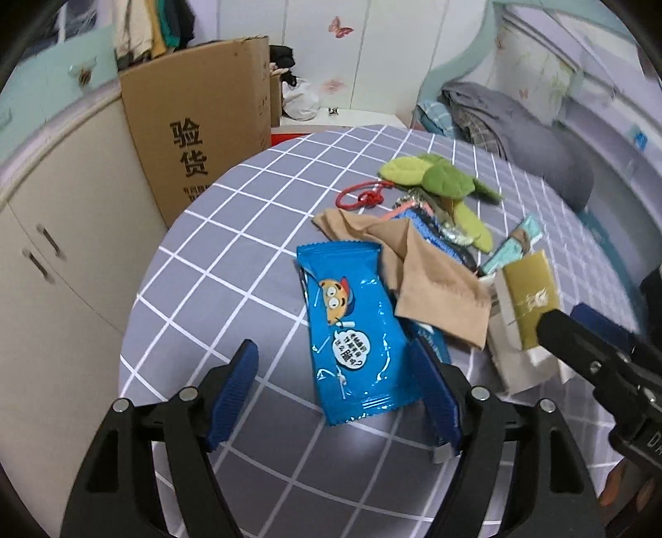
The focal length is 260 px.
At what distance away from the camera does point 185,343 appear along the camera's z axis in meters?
0.12

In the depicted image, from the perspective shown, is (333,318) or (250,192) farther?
(250,192)

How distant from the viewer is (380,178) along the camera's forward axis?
0.22m

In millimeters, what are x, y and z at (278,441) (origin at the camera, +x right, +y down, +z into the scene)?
(-25, 76, 97)

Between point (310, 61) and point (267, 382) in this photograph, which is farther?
point (310, 61)

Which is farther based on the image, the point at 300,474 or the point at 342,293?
the point at 342,293

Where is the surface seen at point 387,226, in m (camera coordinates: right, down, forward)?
(0.032, -0.029, 0.145)

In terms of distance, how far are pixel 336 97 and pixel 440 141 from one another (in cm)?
117.5

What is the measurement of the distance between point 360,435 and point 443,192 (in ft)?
0.57

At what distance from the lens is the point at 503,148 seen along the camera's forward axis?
74.7cm

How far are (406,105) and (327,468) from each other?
1608 mm

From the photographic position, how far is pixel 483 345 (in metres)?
0.12

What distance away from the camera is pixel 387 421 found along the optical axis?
107mm

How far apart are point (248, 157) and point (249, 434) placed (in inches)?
32.10

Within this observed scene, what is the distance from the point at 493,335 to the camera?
125 millimetres

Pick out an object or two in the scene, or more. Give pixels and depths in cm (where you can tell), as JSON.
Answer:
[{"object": "blue snack wrapper", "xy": [351, 327], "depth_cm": 12.4}, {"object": "tan cloth", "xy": [429, 281], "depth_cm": 12.7}, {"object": "red cord", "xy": [363, 195]}, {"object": "grey checked cloth", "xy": [232, 231], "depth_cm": 16.9}, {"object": "tall cardboard box", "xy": [198, 135], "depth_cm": 62.5}]

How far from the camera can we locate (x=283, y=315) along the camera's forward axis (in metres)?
0.14

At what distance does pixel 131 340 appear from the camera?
0.11m
